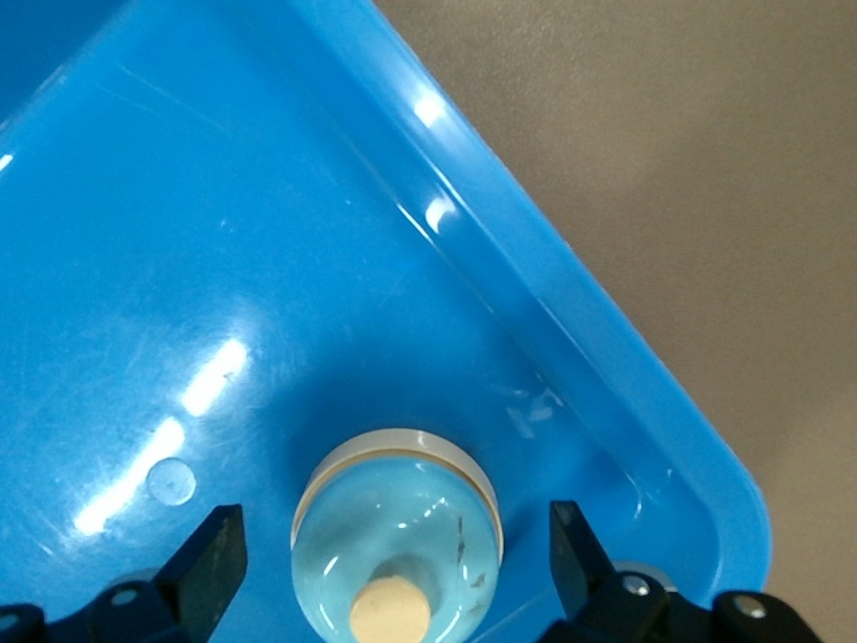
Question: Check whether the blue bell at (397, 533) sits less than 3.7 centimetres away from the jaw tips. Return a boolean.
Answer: true

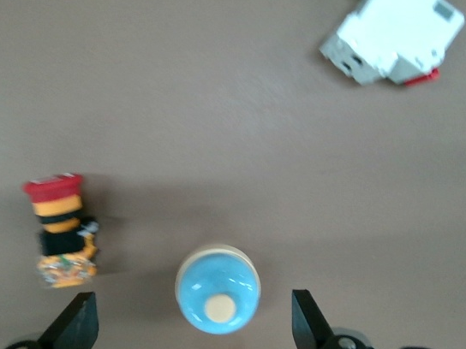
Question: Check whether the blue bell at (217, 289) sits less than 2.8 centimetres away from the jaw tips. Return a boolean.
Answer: false

